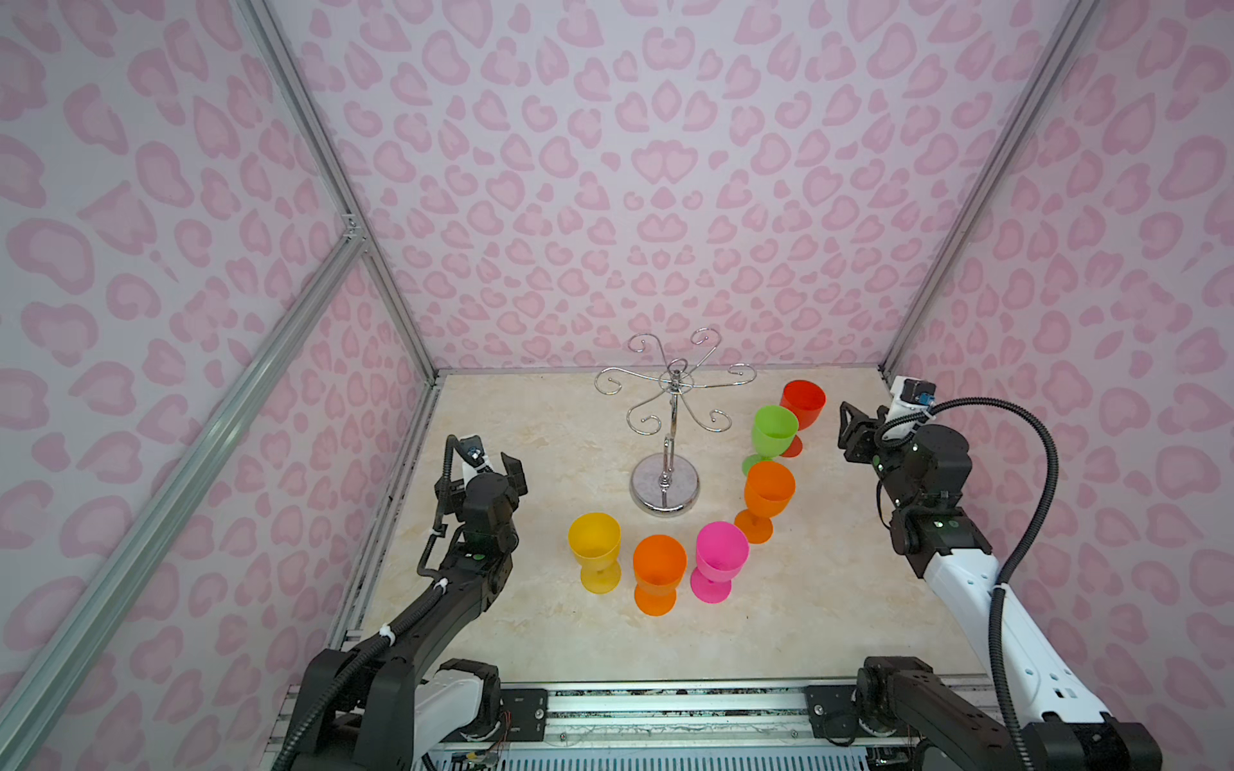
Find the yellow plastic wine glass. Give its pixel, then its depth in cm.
(596, 544), 83.2 cm
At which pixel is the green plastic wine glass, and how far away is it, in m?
(776, 428), 0.968 m
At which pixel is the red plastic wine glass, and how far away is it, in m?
(806, 398), 0.957 m
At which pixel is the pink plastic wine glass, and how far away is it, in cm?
(722, 550), 78.4 cm
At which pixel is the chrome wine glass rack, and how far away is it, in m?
(666, 483), 0.997 m
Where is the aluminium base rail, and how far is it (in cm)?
(716, 719), 75.4 cm
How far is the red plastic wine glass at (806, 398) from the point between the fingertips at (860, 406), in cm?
18.1
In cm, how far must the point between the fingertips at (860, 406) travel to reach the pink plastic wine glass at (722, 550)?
32.4
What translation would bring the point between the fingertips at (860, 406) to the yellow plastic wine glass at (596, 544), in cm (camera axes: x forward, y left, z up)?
5.4, 43.3, -23.9
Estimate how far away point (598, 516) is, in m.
0.785
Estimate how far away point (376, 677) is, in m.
0.420
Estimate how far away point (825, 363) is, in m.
1.259
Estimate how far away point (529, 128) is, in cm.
84.4
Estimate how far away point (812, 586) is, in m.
0.894
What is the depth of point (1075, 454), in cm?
75.7
